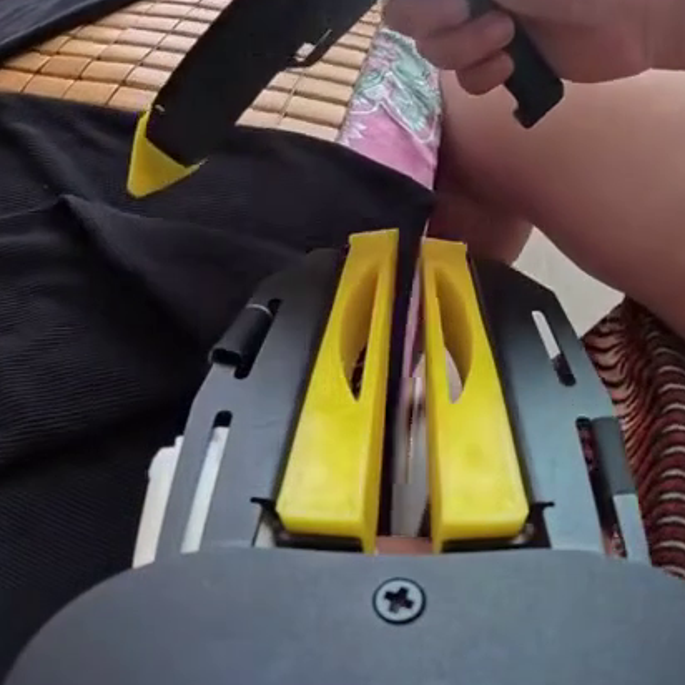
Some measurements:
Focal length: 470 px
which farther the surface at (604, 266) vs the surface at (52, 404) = the surface at (604, 266)
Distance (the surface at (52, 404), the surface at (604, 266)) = 318 millimetres
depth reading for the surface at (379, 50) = 329 millimetres
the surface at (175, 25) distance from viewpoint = 314 millimetres
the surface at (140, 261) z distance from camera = 220 millimetres
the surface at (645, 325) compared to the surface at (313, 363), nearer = the surface at (313, 363)
